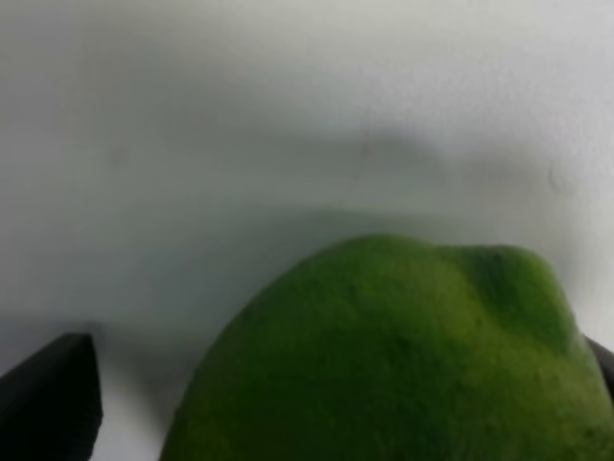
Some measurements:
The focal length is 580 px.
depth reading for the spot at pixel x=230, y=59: 10.2 cm
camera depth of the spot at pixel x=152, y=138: 10.6 cm
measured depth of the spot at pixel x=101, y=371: 10.7 cm
